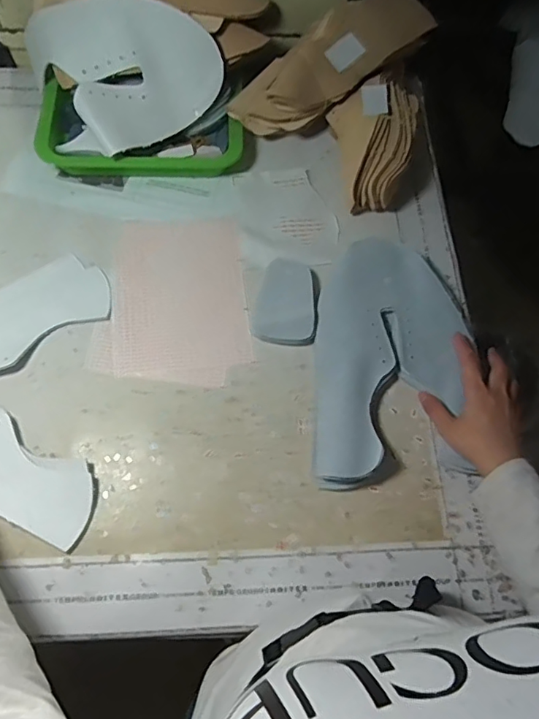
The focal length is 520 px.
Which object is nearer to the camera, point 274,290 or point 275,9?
point 274,290

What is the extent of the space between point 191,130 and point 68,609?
57.4 cm

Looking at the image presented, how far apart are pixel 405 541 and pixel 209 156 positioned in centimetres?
51.6

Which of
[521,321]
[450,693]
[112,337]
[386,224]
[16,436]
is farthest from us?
[521,321]

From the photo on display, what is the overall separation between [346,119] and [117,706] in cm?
81.5

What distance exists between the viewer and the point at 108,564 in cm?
49.9

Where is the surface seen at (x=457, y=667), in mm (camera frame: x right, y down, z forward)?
(85, 139, 236)

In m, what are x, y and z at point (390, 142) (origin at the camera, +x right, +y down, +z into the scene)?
(0.146, -0.262, 0.631)

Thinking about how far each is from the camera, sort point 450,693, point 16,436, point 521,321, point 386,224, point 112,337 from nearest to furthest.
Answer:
point 450,693, point 16,436, point 112,337, point 386,224, point 521,321

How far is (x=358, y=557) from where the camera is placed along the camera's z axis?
0.512 metres

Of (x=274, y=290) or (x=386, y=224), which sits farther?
(x=386, y=224)

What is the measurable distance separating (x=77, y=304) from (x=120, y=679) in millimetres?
497

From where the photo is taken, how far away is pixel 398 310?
1.982 ft

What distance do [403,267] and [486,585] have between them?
0.351 m

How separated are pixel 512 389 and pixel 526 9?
3.162 feet

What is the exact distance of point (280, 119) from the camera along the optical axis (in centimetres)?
66.1

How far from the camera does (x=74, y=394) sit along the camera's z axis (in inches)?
22.12

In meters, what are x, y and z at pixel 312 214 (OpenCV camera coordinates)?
(0.056, -0.187, 0.674)

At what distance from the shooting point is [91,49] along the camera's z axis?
24.21 inches

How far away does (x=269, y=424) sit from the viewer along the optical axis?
1.853ft

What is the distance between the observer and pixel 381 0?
0.705 metres

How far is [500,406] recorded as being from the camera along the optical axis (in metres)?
0.508

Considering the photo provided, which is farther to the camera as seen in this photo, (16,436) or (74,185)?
(74,185)
